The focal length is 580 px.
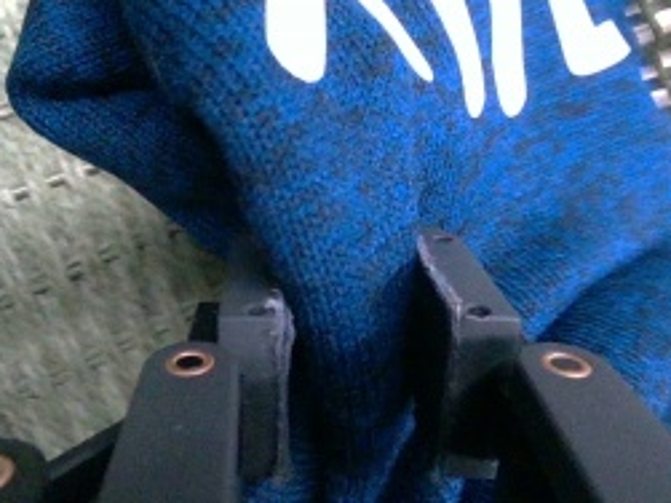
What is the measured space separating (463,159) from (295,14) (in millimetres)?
56

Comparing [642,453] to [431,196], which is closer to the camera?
[642,453]

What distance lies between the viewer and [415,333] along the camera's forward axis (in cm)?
9.3

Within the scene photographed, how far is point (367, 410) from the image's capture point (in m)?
0.090

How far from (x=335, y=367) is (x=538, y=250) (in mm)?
71

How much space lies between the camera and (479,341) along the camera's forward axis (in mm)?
77

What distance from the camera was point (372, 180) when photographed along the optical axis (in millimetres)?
87

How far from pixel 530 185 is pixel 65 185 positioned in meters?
0.131

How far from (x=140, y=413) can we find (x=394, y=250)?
0.045 m

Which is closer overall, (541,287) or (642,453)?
(642,453)

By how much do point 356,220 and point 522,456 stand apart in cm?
3.7

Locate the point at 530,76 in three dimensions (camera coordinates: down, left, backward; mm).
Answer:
(-47, -51, -157)

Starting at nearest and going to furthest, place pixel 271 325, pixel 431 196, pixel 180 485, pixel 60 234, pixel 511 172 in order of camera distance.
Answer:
pixel 180 485 < pixel 271 325 < pixel 431 196 < pixel 511 172 < pixel 60 234

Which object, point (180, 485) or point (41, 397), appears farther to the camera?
point (41, 397)

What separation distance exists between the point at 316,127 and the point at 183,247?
0.347ft

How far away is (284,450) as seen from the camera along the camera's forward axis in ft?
0.270

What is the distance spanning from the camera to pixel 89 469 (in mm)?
65

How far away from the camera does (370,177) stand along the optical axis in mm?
87

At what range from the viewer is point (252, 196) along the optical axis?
82 mm

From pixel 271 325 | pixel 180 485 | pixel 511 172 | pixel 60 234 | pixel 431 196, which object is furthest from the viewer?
pixel 60 234

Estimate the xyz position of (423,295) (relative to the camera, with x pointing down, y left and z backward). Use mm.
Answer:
(7, -13, -89)

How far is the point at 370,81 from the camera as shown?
8.9cm

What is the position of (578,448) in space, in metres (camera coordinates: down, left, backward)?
(0.019, -0.024, -0.059)
